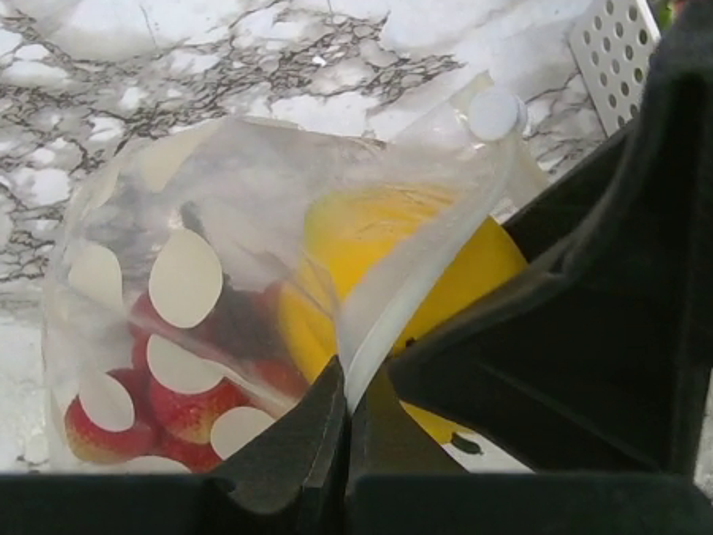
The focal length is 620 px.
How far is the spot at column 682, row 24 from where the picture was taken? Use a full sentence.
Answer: The z-distance from the camera to the spot at column 682, row 24 is 74 millimetres.
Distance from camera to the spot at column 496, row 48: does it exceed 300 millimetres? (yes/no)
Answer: yes
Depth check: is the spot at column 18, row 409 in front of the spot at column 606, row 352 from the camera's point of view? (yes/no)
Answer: no
